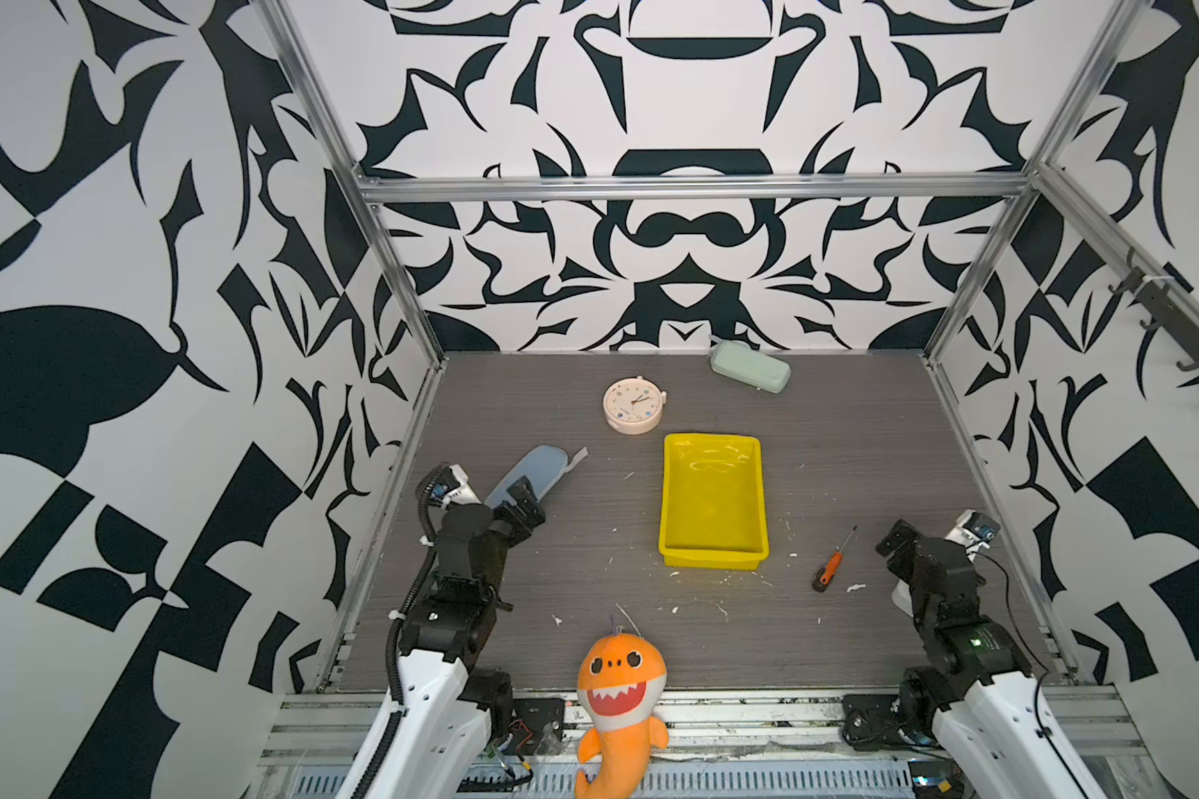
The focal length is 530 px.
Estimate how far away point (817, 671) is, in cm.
80.7
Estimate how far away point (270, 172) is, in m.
0.766
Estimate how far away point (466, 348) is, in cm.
128.3
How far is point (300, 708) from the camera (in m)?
0.785
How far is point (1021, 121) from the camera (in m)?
0.888
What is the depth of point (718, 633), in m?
0.846
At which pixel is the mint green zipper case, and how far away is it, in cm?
(769, 373), 117.4 cm
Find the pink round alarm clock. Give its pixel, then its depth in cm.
(634, 406), 110.2 cm
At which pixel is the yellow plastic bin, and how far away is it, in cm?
(713, 505), 99.4 cm
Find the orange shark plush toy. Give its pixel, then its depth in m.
(623, 677), 0.716 m
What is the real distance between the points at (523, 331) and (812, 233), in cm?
67.3
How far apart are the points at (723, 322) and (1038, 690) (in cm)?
87.1
